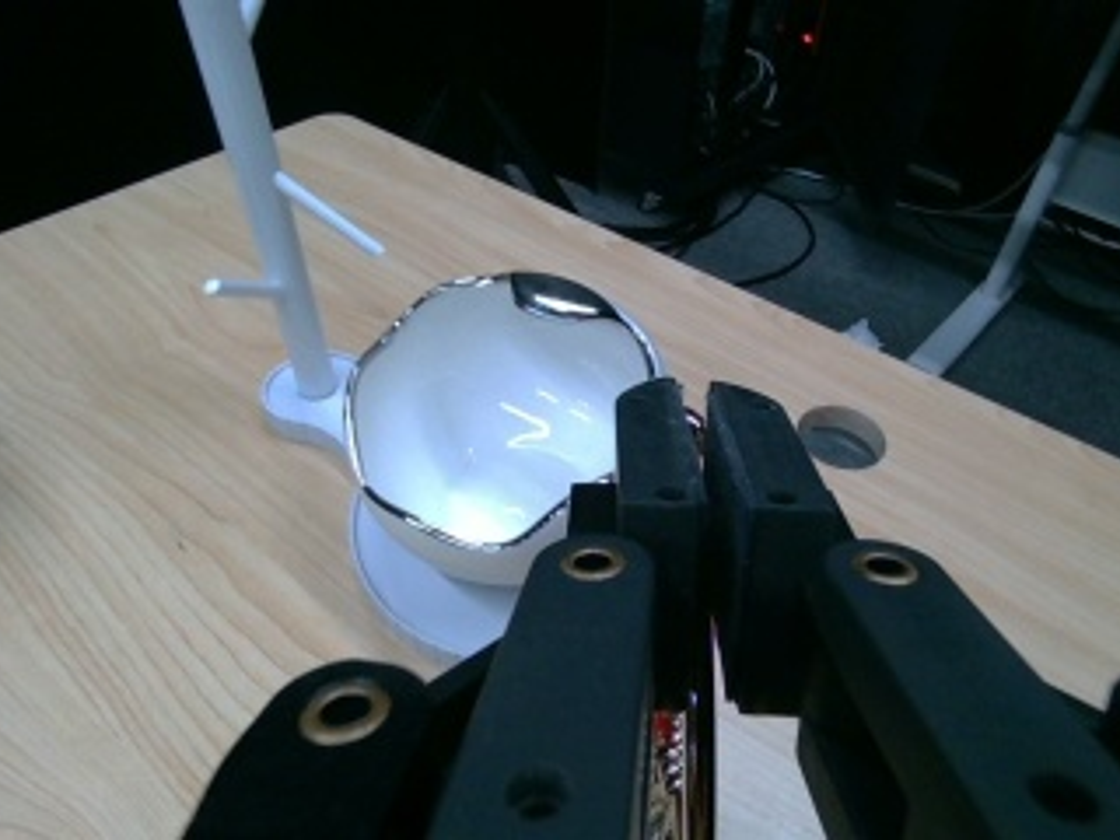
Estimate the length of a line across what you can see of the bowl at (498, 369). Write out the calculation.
Actual size: about 12.4 cm
Edges: (387, 531), (594, 290)
Size in the image = sqrt((594 - 387)^2 + (531 - 290)^2) = 318 px
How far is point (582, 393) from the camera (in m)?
0.373
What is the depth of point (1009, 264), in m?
1.572
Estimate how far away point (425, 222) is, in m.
0.562
